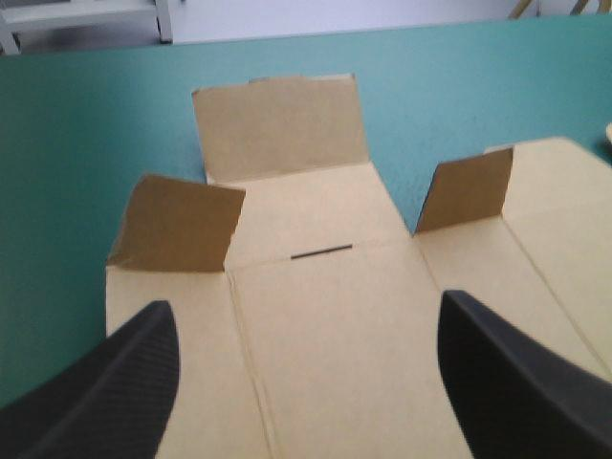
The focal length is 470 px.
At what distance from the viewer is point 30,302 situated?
0.393 m

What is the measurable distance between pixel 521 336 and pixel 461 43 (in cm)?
75.0

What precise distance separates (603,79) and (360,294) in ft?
1.860

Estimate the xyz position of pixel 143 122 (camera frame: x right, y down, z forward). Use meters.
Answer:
(-0.183, -0.097, 0.551)

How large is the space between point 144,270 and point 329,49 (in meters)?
0.451

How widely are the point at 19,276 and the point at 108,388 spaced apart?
1.272 ft

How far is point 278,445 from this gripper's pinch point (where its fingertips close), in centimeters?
25.8

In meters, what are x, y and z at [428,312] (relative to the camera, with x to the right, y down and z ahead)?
(0.110, 0.093, 0.414)

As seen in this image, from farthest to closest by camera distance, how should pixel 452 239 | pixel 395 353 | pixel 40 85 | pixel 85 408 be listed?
pixel 40 85 > pixel 452 239 > pixel 395 353 > pixel 85 408

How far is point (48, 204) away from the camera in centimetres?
46.1

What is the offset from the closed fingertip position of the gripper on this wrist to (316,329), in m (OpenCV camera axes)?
(0.010, 0.072, 0.275)

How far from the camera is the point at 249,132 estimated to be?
1.740 ft

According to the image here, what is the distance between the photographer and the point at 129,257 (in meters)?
0.395

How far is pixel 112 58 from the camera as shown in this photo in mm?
629

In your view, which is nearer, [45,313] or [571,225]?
[45,313]

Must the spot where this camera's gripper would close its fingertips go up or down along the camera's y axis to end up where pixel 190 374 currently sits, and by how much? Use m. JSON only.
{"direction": "down", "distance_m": 0.098}

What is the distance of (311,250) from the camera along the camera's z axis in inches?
17.66

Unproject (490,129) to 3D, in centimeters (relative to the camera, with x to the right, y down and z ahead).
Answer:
(24.1, -9.8, 61.1)

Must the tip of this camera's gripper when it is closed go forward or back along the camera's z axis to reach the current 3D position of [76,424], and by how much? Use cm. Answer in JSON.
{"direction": "back", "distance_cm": 5.0}

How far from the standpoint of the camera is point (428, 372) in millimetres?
379

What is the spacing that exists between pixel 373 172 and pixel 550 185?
0.200 metres

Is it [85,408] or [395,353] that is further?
[395,353]

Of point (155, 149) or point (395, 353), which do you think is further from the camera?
point (155, 149)

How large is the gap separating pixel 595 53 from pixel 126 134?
72.9 cm

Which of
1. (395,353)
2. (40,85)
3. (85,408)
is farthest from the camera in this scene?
(40,85)

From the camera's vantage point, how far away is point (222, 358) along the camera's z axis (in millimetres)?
374

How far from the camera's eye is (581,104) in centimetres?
66.8
